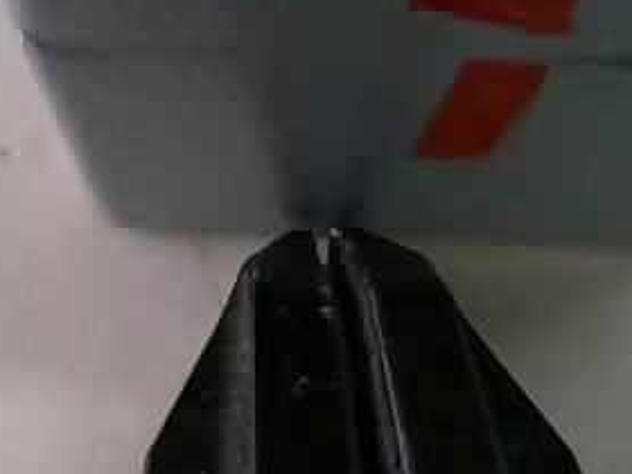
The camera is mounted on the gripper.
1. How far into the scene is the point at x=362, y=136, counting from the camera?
3.1 in.
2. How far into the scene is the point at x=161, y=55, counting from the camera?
2.6 in.
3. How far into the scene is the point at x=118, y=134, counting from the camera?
3.1 in.
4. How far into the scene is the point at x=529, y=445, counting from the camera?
2.6 in.
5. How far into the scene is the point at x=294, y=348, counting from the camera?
2.9 in.
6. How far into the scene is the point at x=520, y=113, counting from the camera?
2.9 in.
